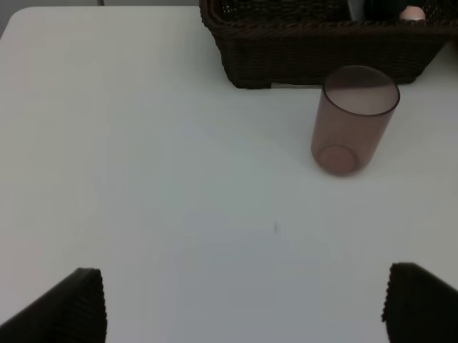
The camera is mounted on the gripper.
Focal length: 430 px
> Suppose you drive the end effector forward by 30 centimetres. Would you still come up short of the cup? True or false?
false
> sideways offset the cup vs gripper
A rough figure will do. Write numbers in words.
ten centimetres to the right
